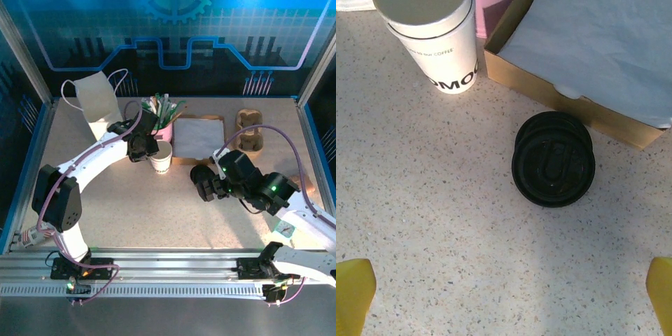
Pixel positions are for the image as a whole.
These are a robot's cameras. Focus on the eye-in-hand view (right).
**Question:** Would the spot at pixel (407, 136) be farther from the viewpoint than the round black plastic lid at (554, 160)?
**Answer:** Yes

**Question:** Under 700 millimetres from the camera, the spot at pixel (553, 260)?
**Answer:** Yes

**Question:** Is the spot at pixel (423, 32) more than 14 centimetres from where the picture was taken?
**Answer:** Yes

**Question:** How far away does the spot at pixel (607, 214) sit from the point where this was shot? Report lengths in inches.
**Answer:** 11.8 inches

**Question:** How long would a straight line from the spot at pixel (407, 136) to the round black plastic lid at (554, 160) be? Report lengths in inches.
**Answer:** 7.1 inches

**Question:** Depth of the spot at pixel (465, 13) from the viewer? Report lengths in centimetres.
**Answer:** 24.0 centimetres

